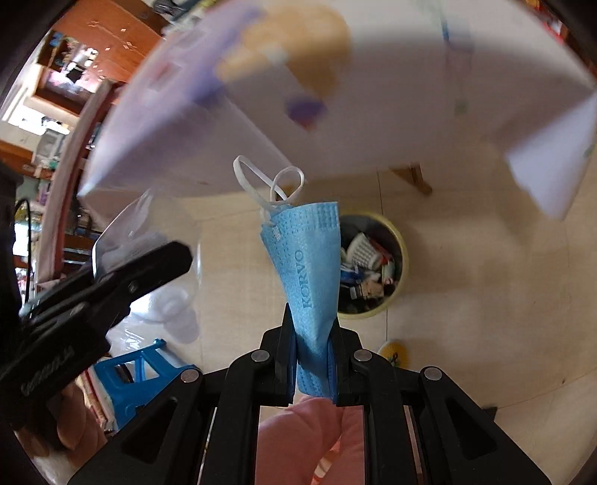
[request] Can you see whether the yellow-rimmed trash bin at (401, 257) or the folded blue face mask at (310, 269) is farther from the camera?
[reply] The yellow-rimmed trash bin
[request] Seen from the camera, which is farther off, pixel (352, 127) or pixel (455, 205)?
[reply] Pixel (455, 205)
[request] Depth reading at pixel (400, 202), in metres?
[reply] 0.672m
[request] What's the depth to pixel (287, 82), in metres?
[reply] 0.109m
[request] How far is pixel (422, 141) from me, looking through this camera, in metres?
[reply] 0.160m
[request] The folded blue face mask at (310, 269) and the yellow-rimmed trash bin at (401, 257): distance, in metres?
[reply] 0.419m
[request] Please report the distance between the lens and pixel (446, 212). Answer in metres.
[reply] 0.615m
